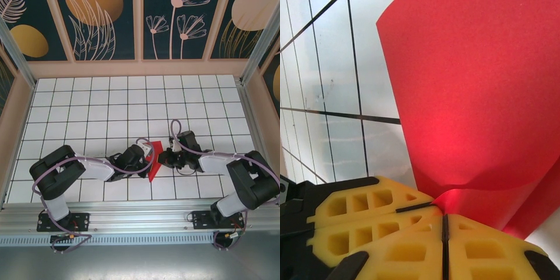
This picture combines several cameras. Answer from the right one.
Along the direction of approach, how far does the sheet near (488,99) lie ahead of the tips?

27 millimeters

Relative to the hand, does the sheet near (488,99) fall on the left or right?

right

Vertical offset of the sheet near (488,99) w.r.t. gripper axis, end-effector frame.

up by 45 millimeters

